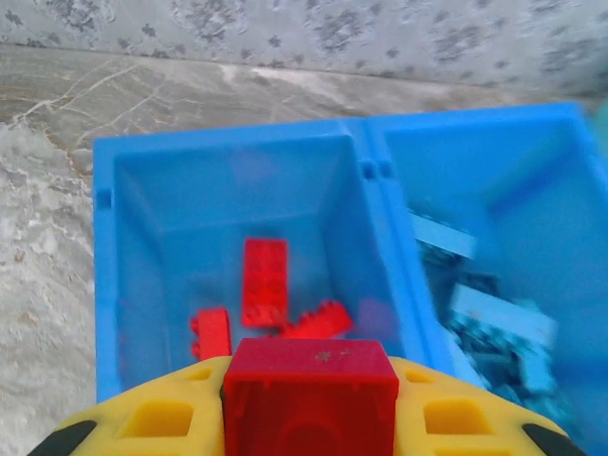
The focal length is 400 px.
(1) distance camera the red lego located at column 310, row 366
In inches, please.
Solution: Approximately 2.7 inches.
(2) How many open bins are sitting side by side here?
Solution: Two bins.
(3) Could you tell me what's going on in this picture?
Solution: A yellow gripper holds a red block above blue bins with red and teal toy bricks in them, on a grey marbled surface.
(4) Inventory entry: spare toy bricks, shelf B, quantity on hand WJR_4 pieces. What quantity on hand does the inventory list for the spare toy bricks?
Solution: The inventory lists WJR_4 pieces on hand.
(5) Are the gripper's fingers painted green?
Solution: No, the gripper's fingers are yellow with dark parts at the outer edges.
(6) How much is the distance from the red lego located at column 310, row 366 to the spot at pixel column 597, row 16 (inches)?
Solution: Approximately 17.2 inches.
